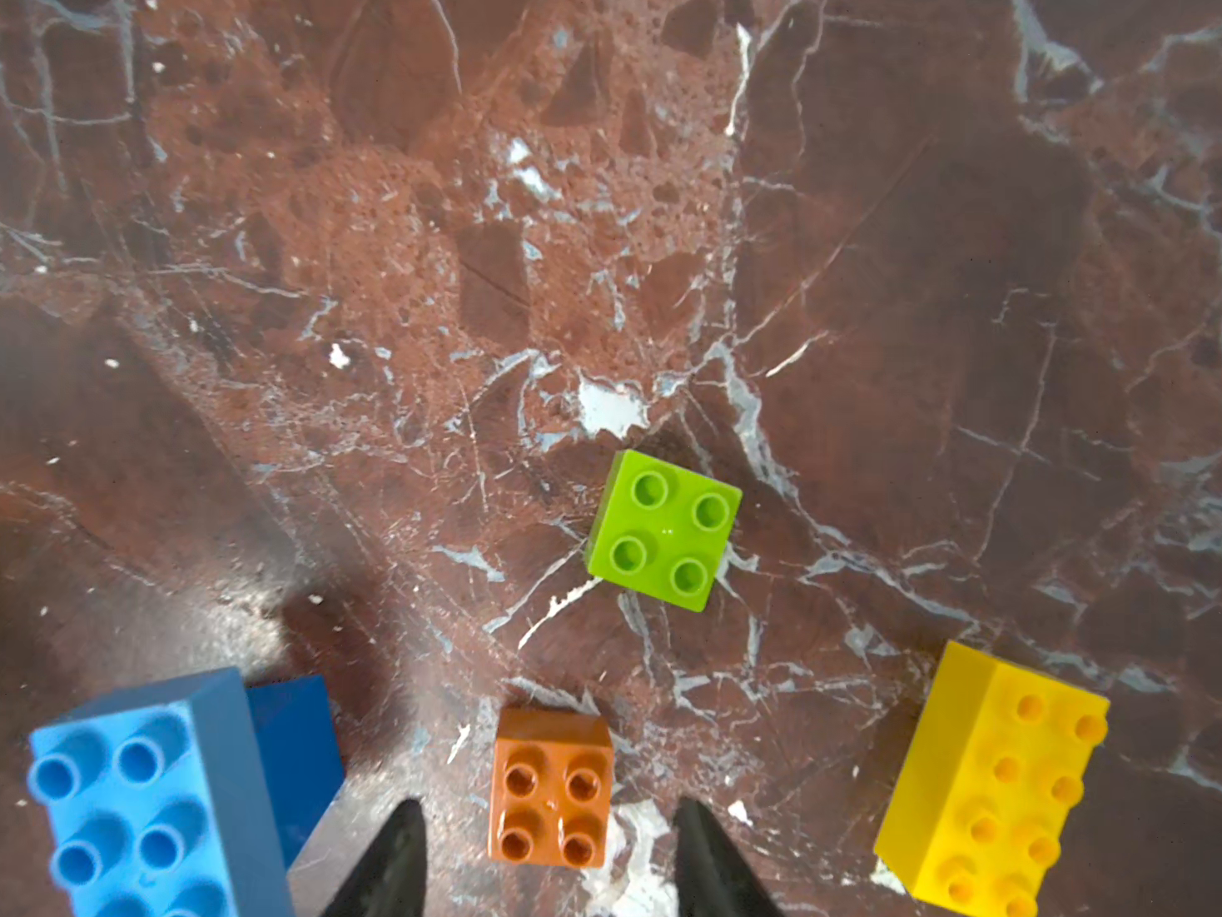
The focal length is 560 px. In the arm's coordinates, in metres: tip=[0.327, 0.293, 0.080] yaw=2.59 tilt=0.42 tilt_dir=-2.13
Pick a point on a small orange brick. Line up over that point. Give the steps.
Small orange brick: pixel (551, 751)
Where the gripper would land: (550, 676)
Error right in the image ≈ 0.000 m
Error up in the image ≈ -0.013 m
Image right, in the arm's axes = (cos(yaw), sin(yaw)) = (cos(2.59), sin(2.59)) = (-0.852, 0.524)
Image up, in the arm's axes = (-sin(yaw), cos(yaw)) = (-0.524, -0.852)
Move = error right × image right + error up × image up = 0.000 × (-0.852, 0.524) + (-0.013) × (-0.524, -0.852) = (0.007, 0.011) m
Goal = tip + move = (0.327, 0.293) + (0.007, 0.011) = (0.334, 0.304) m
Distance to move = √(0.007² + 0.011²) = 0.013 m
Lined up to begin with (within 0.02 m)? 0.013 < 0.02, so yes
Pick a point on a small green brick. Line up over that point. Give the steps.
Small green brick: pixel (662, 525)
Where the gripper would land: (550, 676)
Error right in the image ≈ 0.028 m
Error up in the image ≈ 0.043 m
Image right, in the arm's axes = (cos(yaw), sin(yaw)) = (cos(2.59), sin(2.59)) = (-0.852, 0.524)
Image up, in the arm's axes = (-sin(yaw), cos(yaw)) = (-0.524, -0.852)
Move = error right × image right + error up × image up = 0.028 × (-0.852, 0.524) + 0.043 × (-0.524, -0.852) = (-0.046, -0.022) m
Goal = tip + move = (0.327, 0.293) + (-0.046, -0.022) = (0.281, 0.271) m
Distance to move = √((-0.046)² + (-0.022)²) = 0.051 m
Lined up to begin with (within 0.02 m)? 0.051 ≥ 0.02, so no
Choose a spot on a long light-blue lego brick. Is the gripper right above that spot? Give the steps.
Long light-blue lego brick: pixel (146, 779)
Where the gripper would land: (550, 676)
Error right in the image ≈ -0.077 m
Error up in the image ≈ 0.001 m
Image right, in the arm's axes = (cos(yaw), sin(yaw)) = (cos(2.59), sin(2.59)) = (-0.852, 0.524)
Image up, in the arm's axes = (-sin(yaw), cos(yaw)) = (-0.524, -0.852)
Move = error right × image right + error up × image up = -0.077 × (-0.852, 0.524) + 0.001 × (-0.524, -0.852) = (0.065, -0.041) m
Goal = tip + move = (0.327, 0.293) + (0.065, -0.041) = (0.392, 0.252) m
Distance to move = √(0.065² + (-0.041)²) = 0.077 m
Lined up (within 0.02 m)? 0.077 ≥ 0.02, so no
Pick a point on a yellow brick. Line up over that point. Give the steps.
Yellow brick: pixel (1011, 730)
Where the gripper would land: (550, 676)
Error right in the image ≈ 0.121 m
Error up in the image ≈ -0.006 m
Image right, in the arm's axes = (cos(yaw), sin(yaw)) = (cos(2.59), sin(2.59)) = (-0.852, 0.524)
Image up, in the arm's axes = (-sin(yaw), cos(yaw)) = (-0.524, -0.852)
Move = error right × image right + error up × image up = 0.121 × (-0.852, 0.524) + (-0.006) × (-0.524, -0.852) = (-0.100, 0.069) m
Goal = tip + move = (0.327, 0.293) + (-0.100, 0.069) = (0.227, 0.362) m
Distance to move = √((-0.100)² + 0.069²) = 0.121 m
Lined up to begin with (within 0.02 m)? 0.121 ≥ 0.02, so no
